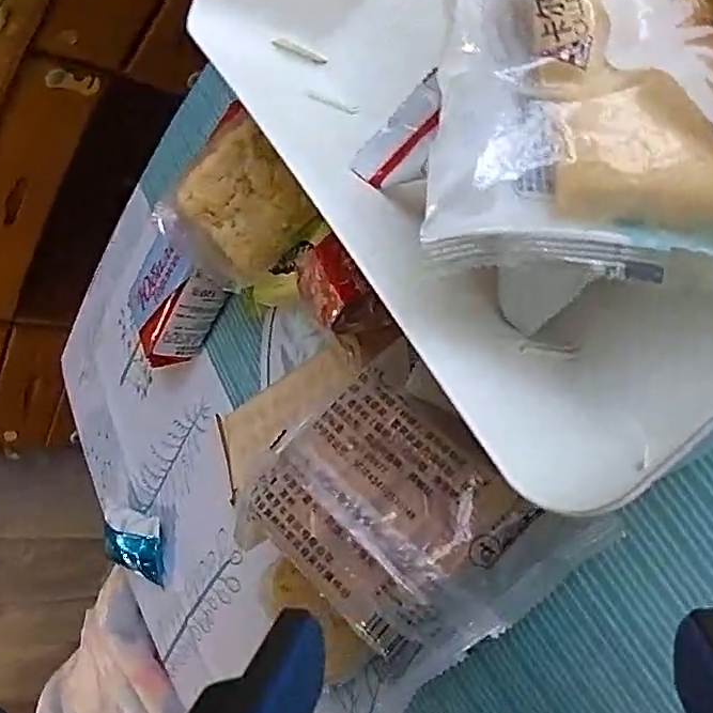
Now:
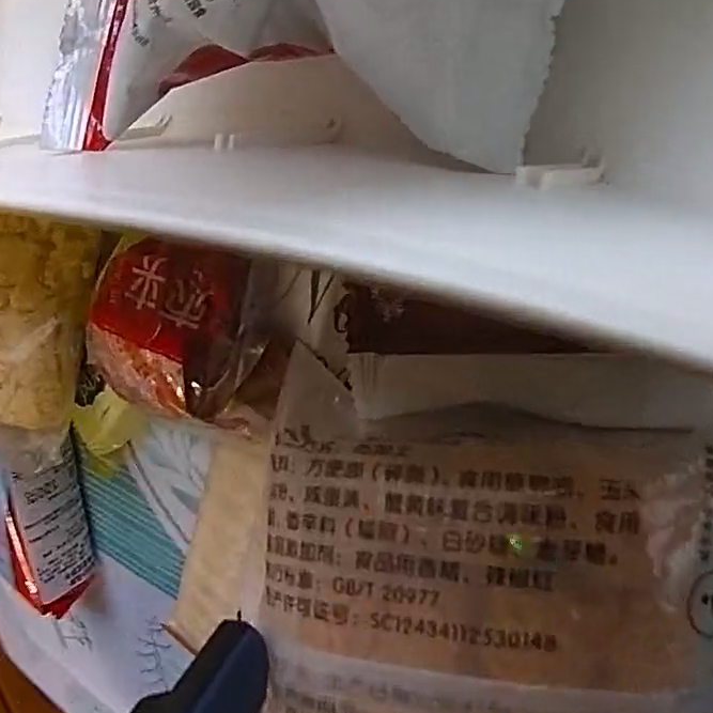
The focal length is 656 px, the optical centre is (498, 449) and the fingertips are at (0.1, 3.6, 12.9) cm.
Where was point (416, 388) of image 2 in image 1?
[430, 388]
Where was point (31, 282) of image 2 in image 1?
[291, 197]
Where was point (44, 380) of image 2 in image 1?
[263, 248]
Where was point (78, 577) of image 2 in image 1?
[182, 352]
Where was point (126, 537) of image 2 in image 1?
[229, 351]
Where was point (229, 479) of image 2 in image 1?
[319, 367]
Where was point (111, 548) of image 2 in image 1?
[213, 351]
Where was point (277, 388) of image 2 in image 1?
[381, 347]
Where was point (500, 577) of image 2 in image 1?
[413, 479]
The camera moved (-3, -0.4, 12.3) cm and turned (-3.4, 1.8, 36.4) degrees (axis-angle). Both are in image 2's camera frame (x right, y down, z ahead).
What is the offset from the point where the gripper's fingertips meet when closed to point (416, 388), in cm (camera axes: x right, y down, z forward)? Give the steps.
Match in image 1: (430, 388)
Lens distortion: small
With the camera's turn undone = (430, 388) rotated by (3.4, -1.8, -36.4) degrees = (375, 410)
Disparity in x = 375 - 416 = -41 px
Pixels from centre = 375 - 498 = -123 px
Depth = (focal length * move right - pixels from centre * move ahead) / disparity = (656 * (-3) - (-123) * 12.3) / (-41) = (-1968 - (-1512.9)) / (-41) = -455.1 / (-41) = 11.1 cm
Right of the camera = (x - centre x) * depth / focal length = (416 - 498) * 11.1 / 656 = -1.4 cm
Down from the camera = (y - centre y) * depth / focal length = (388 - 449) * 11.1 / 656 = -1.0 cm
From the fingertips = (right, down, depth) - fingertips = (-1.4, -1.0, 11.1) - (0.1, 3.6, 12.9) = (-1.5, -4.6, -1.8) cm
Between the fingers? no
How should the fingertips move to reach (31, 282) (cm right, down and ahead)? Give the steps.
Match in image 1: (291, 197)
Lens distortion: too large to triangulate
Depth: about 14.0 cm
Right of the camera: about -12.6 cm
Down from the camera: about -4.5 cm
From the fingertips = (right, down, depth) - fingertips = (-12.6, -4.5, 14.0) - (0.1, 3.6, 12.9) = (-12.7, -8.1, 1.1) cm
Between the fingers? no
